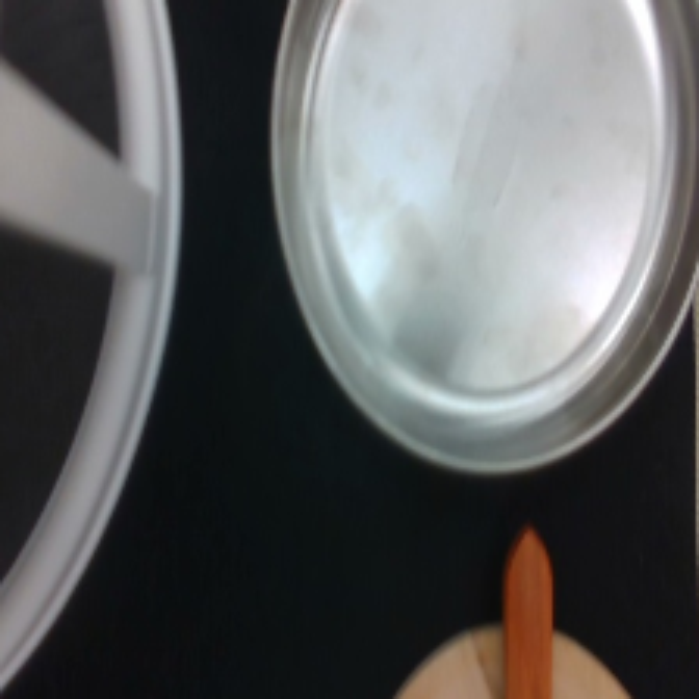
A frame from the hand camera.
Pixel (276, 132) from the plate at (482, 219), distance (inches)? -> 3.2
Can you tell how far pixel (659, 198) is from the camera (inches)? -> 11.7
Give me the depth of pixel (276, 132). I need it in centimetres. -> 28.7
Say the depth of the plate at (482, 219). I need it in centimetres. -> 29.8
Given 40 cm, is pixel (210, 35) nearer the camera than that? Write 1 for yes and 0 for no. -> 1
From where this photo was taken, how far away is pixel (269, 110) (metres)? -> 0.299
